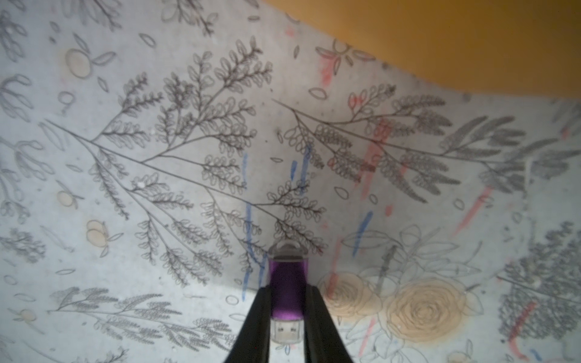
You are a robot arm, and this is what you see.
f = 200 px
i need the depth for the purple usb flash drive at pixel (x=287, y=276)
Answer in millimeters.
89 mm

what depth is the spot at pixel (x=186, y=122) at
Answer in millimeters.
78 mm

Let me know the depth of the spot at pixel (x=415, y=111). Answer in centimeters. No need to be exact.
7 cm

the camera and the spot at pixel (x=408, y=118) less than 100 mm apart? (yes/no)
yes

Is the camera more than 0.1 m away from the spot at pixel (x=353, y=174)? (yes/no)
no

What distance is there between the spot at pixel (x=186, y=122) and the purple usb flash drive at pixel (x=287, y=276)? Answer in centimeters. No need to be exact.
7 cm

